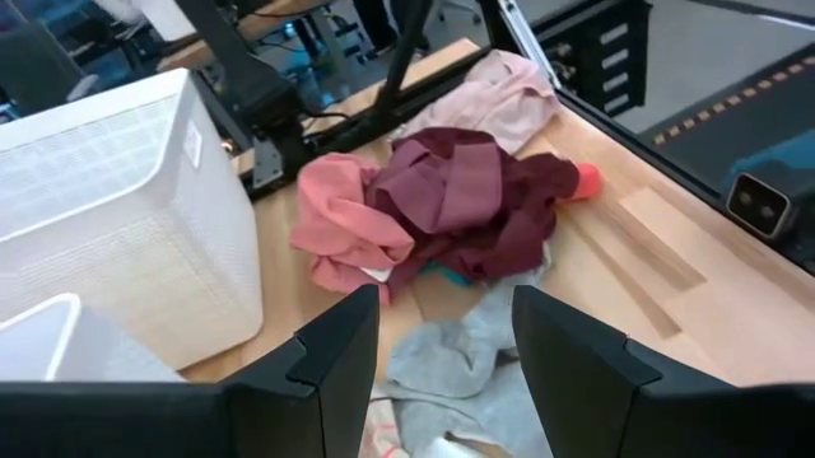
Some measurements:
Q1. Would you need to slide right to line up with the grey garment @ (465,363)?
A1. yep

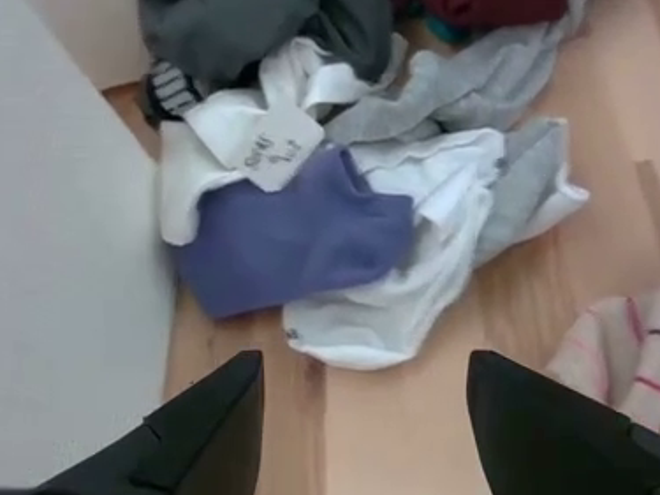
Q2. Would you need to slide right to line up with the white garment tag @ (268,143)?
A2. nope

